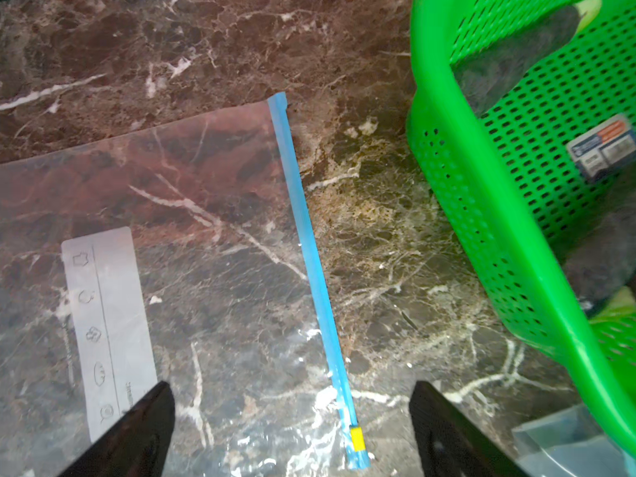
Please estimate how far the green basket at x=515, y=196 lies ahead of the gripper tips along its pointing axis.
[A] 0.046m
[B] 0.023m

A

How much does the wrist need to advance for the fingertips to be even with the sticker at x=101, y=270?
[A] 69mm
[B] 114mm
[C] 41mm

B

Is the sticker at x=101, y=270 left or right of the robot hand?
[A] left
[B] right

A

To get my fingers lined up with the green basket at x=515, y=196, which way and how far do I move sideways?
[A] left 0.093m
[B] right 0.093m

B

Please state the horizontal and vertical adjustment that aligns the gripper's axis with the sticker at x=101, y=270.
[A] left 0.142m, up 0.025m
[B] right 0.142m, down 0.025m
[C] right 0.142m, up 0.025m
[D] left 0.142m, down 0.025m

D

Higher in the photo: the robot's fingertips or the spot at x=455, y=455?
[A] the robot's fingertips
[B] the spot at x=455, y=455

A

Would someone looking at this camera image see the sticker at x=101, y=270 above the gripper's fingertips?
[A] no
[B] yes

B

